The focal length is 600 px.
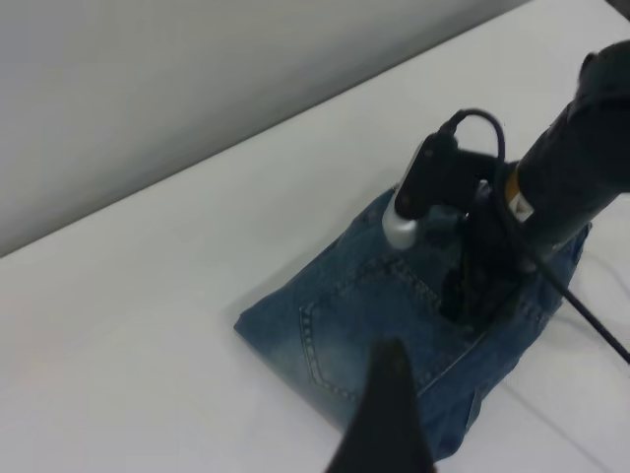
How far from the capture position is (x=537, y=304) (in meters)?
0.488

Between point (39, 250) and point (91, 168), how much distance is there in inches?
3.44

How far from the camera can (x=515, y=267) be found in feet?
1.361

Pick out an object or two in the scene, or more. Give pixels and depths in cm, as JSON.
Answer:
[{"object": "pants", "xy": [344, 325], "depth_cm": 49.7}, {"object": "pale wall", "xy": [197, 90], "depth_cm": 56.9}]

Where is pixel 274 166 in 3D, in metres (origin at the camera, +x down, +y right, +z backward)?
(-0.079, -0.048, -0.613)

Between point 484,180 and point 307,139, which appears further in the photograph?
point 307,139

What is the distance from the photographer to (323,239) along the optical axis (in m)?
0.568

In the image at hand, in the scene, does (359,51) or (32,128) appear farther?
(359,51)

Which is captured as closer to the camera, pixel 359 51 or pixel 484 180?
pixel 484 180

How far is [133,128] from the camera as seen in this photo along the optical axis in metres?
0.558

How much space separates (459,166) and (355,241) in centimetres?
15.7

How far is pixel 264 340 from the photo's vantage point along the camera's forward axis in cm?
49.8

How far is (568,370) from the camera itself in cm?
50.8

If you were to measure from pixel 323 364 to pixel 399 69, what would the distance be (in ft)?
1.225

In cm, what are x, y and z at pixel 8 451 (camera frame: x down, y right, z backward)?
(15.5, -23.4, -45.3)

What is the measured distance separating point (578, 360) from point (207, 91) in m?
0.412

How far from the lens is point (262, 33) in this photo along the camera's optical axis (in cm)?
56.3

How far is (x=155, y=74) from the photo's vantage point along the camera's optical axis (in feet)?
1.709
